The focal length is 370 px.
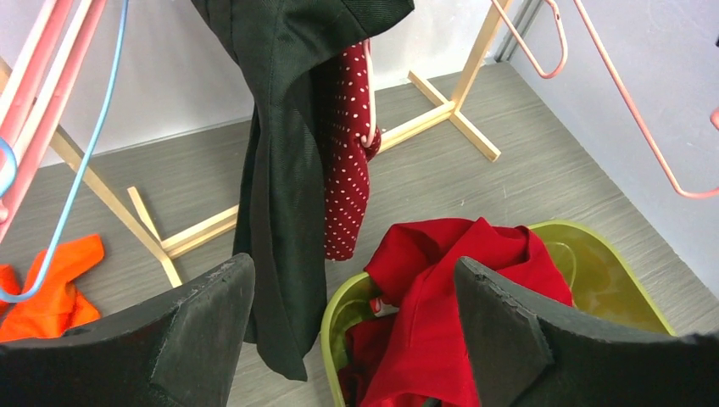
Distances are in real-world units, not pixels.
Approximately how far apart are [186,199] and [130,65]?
21.7cm

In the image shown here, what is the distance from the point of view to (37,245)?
1.766ft

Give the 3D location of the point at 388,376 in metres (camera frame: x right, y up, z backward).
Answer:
(0.020, -0.115, -0.245)

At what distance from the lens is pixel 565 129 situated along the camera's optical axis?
31.39 inches

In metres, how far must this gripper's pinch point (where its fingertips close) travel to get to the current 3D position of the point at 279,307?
0.154

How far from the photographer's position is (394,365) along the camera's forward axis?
0.827 ft

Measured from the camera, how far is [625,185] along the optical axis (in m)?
0.728

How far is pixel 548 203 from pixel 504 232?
360 mm

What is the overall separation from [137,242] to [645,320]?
696 mm

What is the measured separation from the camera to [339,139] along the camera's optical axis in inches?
11.79

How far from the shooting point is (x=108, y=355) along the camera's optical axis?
0.060 metres

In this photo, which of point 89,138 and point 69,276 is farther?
point 89,138

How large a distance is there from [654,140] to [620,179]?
9.4 centimetres

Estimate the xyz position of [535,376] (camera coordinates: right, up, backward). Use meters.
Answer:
(0.040, -0.038, -0.081)

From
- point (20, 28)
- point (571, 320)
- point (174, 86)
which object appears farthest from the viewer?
point (174, 86)

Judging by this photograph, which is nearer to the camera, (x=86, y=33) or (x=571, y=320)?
(x=571, y=320)

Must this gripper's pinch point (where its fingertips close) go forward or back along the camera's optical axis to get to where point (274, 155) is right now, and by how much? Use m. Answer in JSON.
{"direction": "forward", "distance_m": 0.061}

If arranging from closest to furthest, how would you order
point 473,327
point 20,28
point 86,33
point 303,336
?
point 473,327 → point 86,33 → point 303,336 → point 20,28

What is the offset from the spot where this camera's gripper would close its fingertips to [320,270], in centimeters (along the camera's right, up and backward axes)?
(-3.2, -3.9, -17.4)

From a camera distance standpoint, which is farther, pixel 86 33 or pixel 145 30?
pixel 145 30

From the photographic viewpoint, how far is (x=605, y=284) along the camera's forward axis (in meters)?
0.468

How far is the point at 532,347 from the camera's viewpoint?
83 mm

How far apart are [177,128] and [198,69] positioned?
0.130 metres

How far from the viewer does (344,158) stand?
306 mm

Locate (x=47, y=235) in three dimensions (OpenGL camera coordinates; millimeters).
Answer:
(-472, -44, -547)

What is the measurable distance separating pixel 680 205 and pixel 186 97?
2.969 feet

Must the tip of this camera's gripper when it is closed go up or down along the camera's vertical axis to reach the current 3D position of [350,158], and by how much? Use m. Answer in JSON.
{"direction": "up", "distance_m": 0.057}
